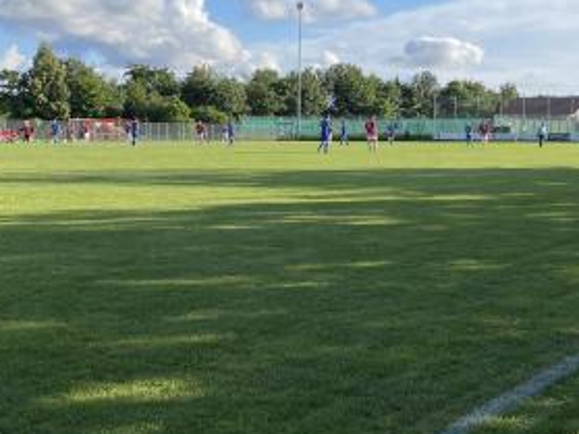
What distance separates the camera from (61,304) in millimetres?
8138

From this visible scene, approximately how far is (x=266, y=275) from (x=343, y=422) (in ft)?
15.6

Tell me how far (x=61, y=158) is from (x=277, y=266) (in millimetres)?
30087

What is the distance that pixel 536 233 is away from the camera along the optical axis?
1320 centimetres

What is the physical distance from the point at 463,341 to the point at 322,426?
7.43 feet

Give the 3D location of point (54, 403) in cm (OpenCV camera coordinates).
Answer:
(-140, 112, 531)

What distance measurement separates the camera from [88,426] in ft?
16.1

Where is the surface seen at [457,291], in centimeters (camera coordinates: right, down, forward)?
(168, 75, 877)

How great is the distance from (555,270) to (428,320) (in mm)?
3055

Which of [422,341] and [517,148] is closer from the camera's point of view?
[422,341]

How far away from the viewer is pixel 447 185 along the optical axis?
2299cm

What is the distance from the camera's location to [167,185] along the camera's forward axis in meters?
22.5

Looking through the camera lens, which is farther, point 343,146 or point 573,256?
point 343,146

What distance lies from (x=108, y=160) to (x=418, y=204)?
2198cm

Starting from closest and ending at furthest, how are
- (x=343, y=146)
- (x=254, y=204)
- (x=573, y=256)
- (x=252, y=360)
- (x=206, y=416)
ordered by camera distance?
(x=206, y=416) < (x=252, y=360) < (x=573, y=256) < (x=254, y=204) < (x=343, y=146)

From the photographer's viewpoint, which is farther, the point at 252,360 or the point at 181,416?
the point at 252,360

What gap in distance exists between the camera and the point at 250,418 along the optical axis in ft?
16.5

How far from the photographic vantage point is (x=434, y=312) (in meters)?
7.84

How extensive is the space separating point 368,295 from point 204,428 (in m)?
3.95

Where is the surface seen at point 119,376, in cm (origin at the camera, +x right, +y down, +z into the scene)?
(-113, 106, 587)

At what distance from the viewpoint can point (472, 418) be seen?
4993 mm

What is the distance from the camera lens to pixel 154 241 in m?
12.2

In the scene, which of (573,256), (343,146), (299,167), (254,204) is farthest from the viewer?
(343,146)
